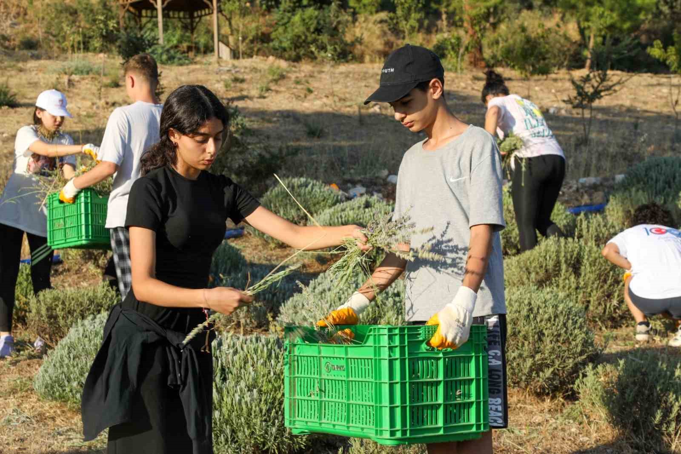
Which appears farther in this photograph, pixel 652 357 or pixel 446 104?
pixel 652 357

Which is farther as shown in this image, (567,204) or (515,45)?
(515,45)

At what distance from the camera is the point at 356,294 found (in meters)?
2.88

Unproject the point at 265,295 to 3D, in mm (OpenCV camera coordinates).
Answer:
(-577, 528, 6145)

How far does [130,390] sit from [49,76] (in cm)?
1508

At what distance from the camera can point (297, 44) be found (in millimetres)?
20672

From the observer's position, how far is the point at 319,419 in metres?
2.46

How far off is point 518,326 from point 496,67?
18161 millimetres

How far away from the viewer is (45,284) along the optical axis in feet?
19.4

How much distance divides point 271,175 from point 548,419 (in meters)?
6.45

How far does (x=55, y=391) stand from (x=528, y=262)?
3.76 metres

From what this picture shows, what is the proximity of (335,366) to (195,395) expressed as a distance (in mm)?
477

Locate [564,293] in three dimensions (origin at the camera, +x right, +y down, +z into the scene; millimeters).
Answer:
(1572, 467, 5578)

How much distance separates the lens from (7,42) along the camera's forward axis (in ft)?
70.7

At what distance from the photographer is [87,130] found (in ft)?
40.5

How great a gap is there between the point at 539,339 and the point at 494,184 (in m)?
2.59

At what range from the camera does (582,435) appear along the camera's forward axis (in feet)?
14.3

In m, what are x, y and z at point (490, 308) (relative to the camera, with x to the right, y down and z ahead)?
(0.49, 0.27, 2.61)

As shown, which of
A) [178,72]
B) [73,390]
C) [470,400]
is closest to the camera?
[470,400]

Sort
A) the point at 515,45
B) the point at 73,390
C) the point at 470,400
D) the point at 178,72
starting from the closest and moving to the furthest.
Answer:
the point at 470,400 → the point at 73,390 → the point at 178,72 → the point at 515,45

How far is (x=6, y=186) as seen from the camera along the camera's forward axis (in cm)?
545

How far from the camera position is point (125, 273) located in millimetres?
4535

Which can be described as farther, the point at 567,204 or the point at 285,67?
the point at 285,67
